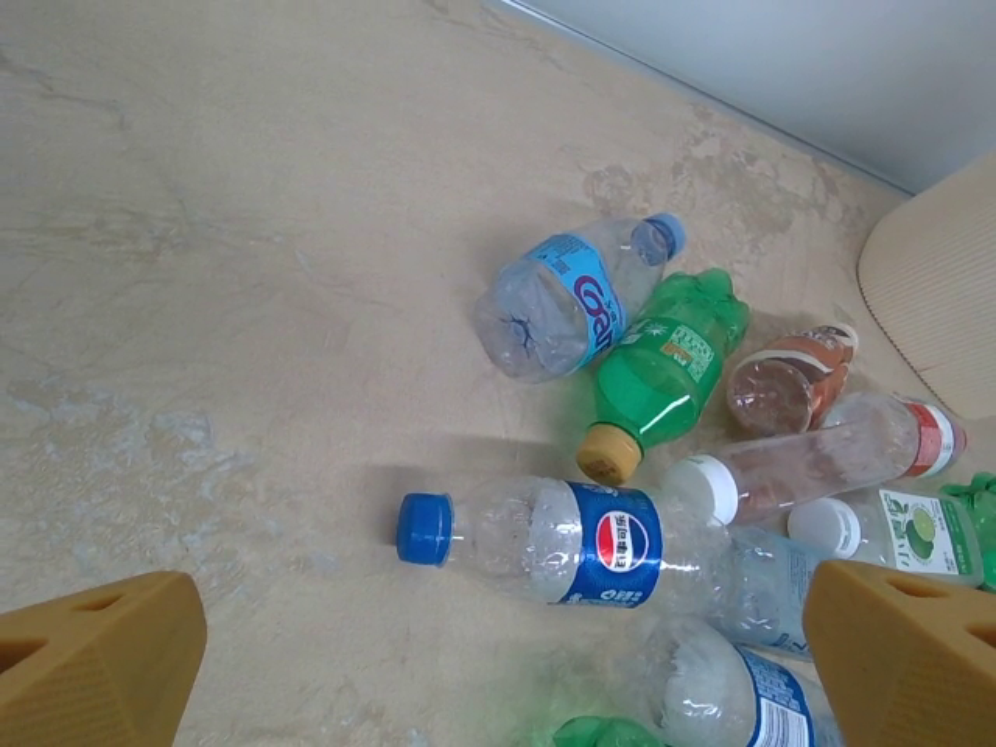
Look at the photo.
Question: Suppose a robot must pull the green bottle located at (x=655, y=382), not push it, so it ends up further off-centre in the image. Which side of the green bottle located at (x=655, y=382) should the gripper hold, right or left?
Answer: right

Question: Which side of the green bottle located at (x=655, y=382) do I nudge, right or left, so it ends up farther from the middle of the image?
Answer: left

